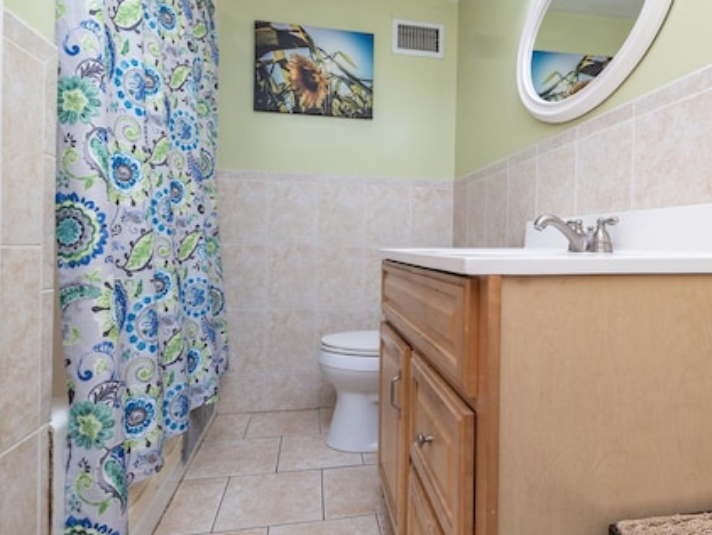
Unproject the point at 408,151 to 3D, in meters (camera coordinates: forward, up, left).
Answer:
(2.32, 0.63, -0.29)

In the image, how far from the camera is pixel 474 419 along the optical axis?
2.04ft

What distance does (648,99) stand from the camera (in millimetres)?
900

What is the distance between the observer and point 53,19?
92 cm

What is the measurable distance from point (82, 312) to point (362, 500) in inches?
41.6

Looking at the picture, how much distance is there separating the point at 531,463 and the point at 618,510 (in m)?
0.15

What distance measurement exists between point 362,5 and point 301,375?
6.31 feet

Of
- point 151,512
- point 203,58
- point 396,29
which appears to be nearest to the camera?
point 151,512

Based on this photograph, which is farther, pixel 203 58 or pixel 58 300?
pixel 203 58

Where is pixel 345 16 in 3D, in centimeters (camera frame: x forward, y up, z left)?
(223, 129, 4)

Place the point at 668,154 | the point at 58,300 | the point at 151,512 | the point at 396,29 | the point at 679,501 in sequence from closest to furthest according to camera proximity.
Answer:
the point at 679,501, the point at 668,154, the point at 58,300, the point at 151,512, the point at 396,29

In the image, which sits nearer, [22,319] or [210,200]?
[22,319]

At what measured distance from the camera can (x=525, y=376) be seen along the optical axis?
1.91 feet

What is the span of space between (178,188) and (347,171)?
981 mm

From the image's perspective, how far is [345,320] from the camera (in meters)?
2.33

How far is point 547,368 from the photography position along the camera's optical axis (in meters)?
0.58

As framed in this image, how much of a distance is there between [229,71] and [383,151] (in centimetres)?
84

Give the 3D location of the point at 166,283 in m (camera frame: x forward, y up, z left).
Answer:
(1.30, -0.04, 0.51)

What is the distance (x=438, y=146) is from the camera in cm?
233

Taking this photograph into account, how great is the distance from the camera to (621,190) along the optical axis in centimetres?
100

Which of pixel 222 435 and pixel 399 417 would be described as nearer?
pixel 399 417

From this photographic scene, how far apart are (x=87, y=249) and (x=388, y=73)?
69.7 inches

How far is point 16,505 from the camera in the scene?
841 millimetres
